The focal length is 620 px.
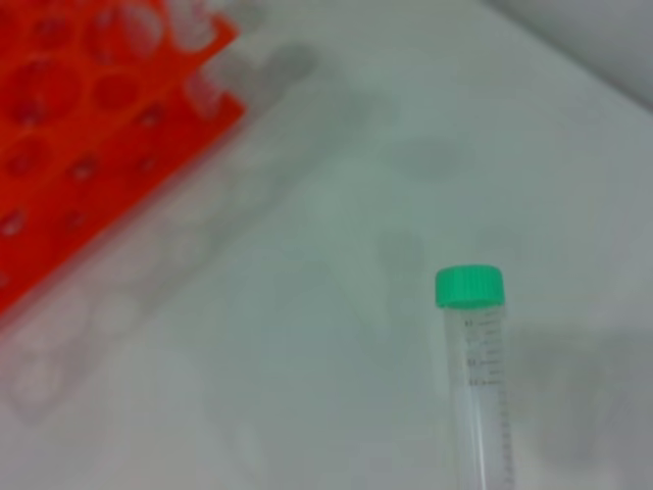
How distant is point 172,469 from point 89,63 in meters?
0.139

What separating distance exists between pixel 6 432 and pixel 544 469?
186 mm

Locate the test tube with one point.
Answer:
(476,358)

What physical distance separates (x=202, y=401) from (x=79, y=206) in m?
0.090

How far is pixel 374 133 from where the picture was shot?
0.878 ft

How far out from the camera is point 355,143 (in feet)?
0.869

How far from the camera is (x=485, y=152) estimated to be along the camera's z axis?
268 millimetres

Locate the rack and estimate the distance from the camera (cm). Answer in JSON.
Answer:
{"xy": [92, 123], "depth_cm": 20.7}

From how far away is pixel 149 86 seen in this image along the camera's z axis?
21.5 cm

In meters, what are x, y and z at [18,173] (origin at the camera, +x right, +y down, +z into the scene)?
(-0.100, -0.023, 0.198)

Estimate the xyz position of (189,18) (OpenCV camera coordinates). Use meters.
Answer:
(-0.050, -0.079, 0.217)

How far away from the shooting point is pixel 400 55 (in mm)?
284

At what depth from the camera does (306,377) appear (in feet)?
0.740

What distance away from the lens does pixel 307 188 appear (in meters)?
0.255

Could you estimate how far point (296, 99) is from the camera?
0.271 metres

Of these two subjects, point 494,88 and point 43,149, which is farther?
point 494,88

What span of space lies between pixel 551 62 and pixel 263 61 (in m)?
0.133
